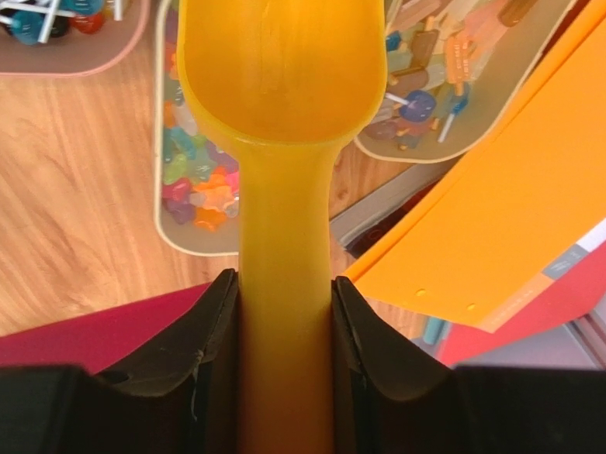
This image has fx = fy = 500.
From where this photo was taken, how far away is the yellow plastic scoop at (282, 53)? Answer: Approximately 9.8 centimeters
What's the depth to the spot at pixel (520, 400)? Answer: Approximately 3.4 centimeters
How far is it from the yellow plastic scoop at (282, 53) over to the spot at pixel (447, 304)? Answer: Approximately 40.6 centimeters
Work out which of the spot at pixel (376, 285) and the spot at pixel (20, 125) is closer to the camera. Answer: The spot at pixel (20, 125)
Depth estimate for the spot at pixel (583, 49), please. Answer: Approximately 30.8 centimeters
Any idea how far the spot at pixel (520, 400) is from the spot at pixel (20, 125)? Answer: Approximately 30.5 centimeters
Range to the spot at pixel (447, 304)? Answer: Approximately 46.5 centimeters
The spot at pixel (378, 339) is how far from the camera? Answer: Approximately 9.2 centimeters
